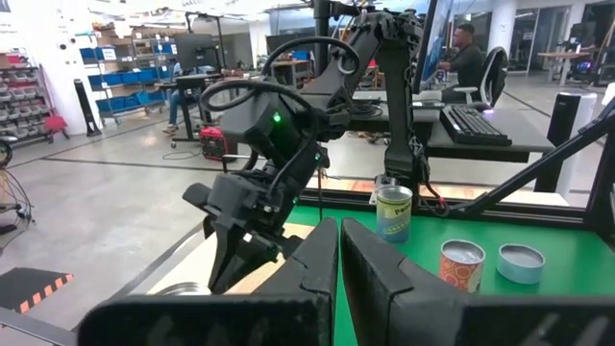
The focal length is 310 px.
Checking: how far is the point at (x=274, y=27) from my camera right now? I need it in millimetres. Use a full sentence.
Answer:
The camera sees the point at (x=274, y=27) at a depth of 5043 millimetres.
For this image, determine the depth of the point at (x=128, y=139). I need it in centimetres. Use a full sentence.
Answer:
Seen from the camera, the point at (x=128, y=139) lies at a depth of 500.1 centimetres.
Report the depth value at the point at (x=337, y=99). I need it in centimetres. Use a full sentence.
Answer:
The depth of the point at (x=337, y=99) is 38.7 centimetres.
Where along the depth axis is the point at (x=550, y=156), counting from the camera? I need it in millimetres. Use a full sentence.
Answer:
The estimated depth of the point at (x=550, y=156) from the camera is 588 millimetres.
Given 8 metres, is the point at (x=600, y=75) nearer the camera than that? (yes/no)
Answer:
Yes.
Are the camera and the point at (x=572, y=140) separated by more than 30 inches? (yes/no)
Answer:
No.
